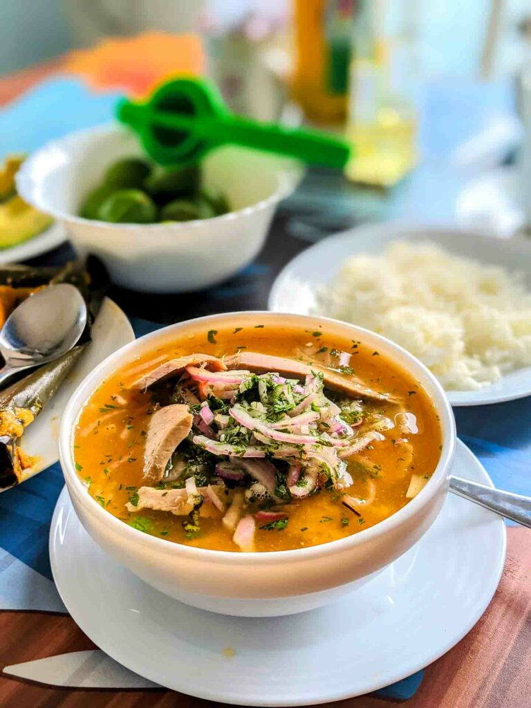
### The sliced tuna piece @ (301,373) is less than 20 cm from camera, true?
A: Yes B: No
B

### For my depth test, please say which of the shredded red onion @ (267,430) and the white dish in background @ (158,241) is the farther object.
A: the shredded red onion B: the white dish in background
B

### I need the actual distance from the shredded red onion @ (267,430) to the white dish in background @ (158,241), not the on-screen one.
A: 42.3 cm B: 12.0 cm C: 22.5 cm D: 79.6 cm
C

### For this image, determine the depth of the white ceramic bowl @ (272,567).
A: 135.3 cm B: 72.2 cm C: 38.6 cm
C

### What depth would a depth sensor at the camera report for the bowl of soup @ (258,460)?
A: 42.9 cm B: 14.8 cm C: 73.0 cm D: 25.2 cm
A

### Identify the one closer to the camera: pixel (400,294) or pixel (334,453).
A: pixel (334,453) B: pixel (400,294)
A

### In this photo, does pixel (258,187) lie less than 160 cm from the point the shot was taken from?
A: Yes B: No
A

